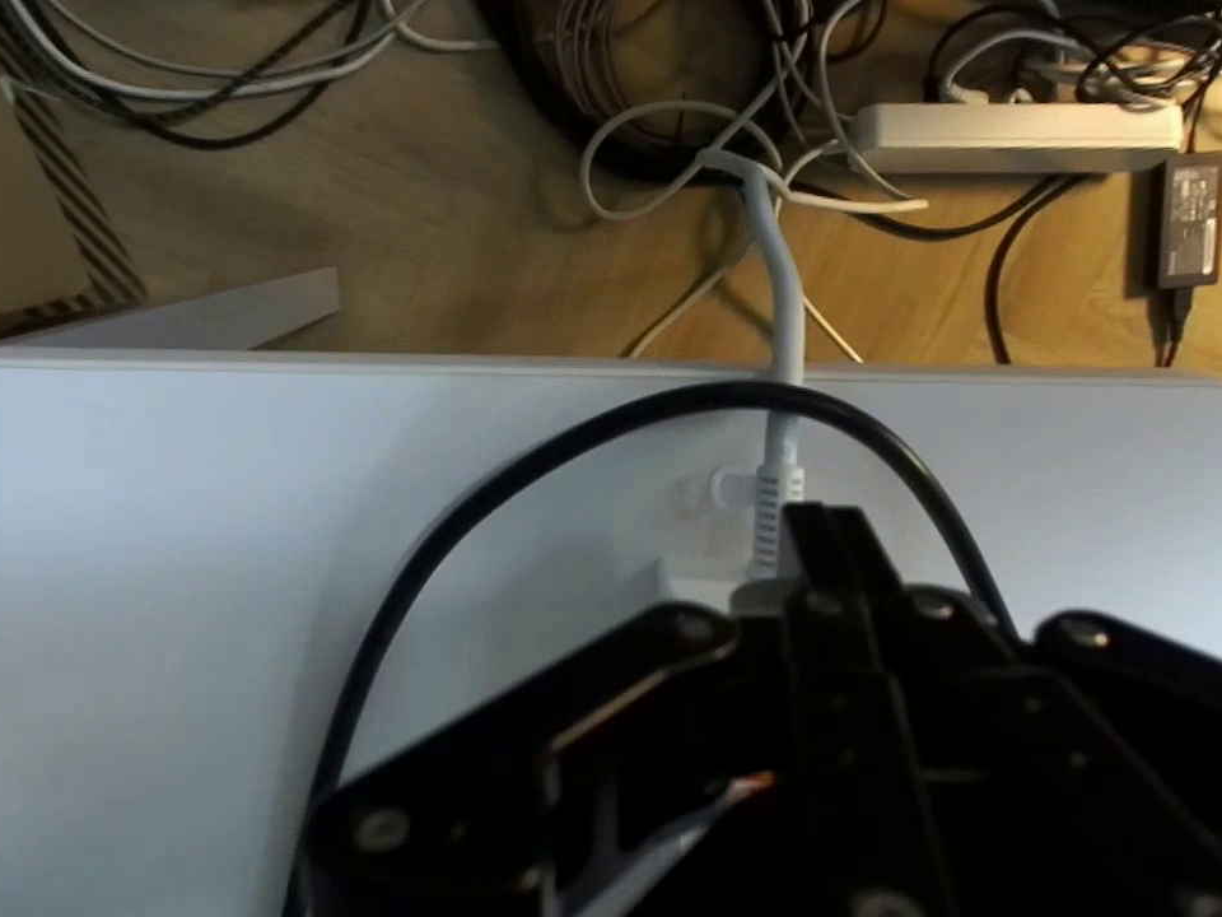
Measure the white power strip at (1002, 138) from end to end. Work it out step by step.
Physical span ≈ 32.4 cm
Opposite edges: (853, 138), (1181, 138)
Span in pixels = 1181 - 853 = 328 px
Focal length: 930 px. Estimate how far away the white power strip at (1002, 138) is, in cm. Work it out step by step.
Depth = focal length · physical span / span in pixels = 930 · 32.4 / 328 = 91.9 cm
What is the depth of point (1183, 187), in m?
0.975
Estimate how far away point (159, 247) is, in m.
0.922
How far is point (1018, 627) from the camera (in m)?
0.275
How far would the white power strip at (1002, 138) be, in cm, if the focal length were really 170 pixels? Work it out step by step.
Depth = focal length · physical span / span in pixels = 170 · 32.4 / 328 = 16.8 cm
